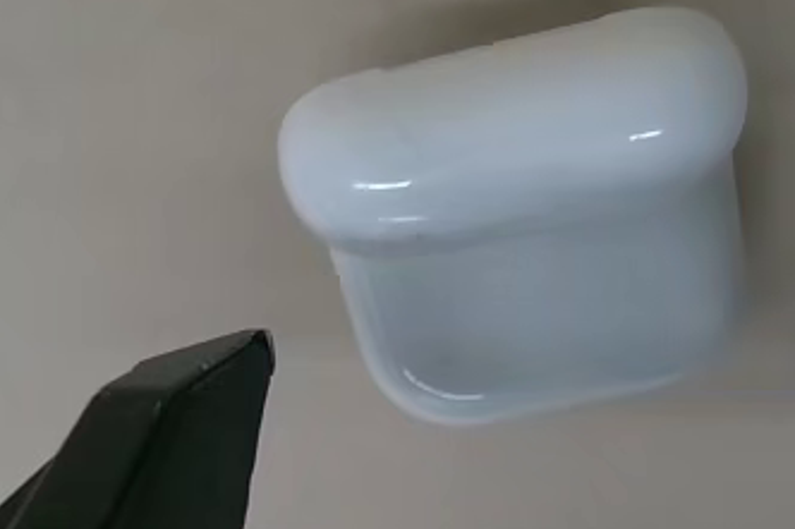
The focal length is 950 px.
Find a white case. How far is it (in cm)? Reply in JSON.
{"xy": [530, 230], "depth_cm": 9.7}
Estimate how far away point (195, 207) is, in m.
0.113
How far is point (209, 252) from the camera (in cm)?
11.4
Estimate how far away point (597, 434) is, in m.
0.121
